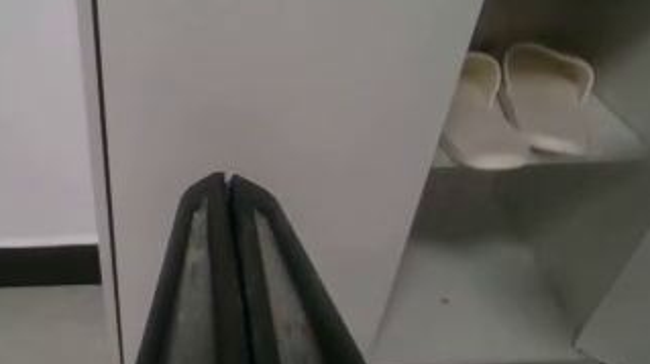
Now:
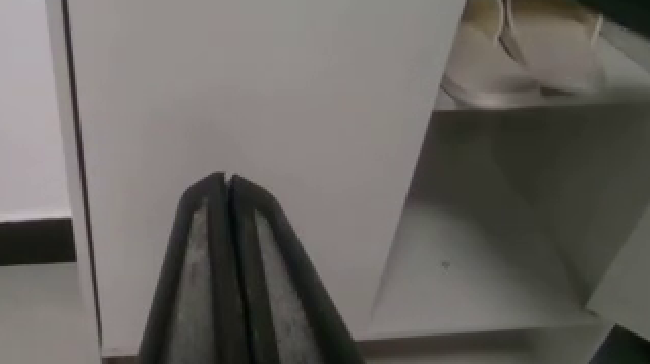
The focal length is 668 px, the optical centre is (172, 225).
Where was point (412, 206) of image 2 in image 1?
[416, 242]
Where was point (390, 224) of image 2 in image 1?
[390, 271]
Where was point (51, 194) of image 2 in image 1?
[81, 221]
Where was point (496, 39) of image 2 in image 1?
[492, 99]
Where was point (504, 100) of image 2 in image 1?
[496, 161]
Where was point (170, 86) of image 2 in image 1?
[194, 154]
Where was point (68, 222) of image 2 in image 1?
[95, 247]
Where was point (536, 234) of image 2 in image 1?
[532, 273]
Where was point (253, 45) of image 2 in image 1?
[269, 121]
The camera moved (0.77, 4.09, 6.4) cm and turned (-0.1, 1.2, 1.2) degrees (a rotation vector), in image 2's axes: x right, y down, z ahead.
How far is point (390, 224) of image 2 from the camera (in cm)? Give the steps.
Match in image 1: (390, 271)
Lens distortion: small
Without the rotation = (390, 271) rotated by (0.1, -1.2, -1.2) degrees = (375, 265)
Parallax in y = 265 - 224 = 41 px
Pixels from centre = 265 - 225 = 40 px
Depth = (focal length · move down - pixels from centre · move ahead) / parallax = (668 · 4.09 - 40 · 6.4) / 41 = (2732.12 - 256) / 41 = 2476.12 / 41 = 60.4 cm
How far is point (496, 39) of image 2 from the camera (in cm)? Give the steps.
Match in image 1: (492, 99)
Lens distortion: small
Without the rotation = (492, 99) rotated by (0.1, -1.2, -1.2) degrees = (472, 93)
Parallax in y = 93 - 39 = 54 px
Pixels from centre = 93 - 225 = -132 px
Depth = (focal length · move down - pixels from centre · move ahead) / parallax = (668 · 4.09 - (-132) · 6.4) / 54 = (2732.12 - (-844.8)) / 54 = 3576.92 / 54 = 66.2 cm
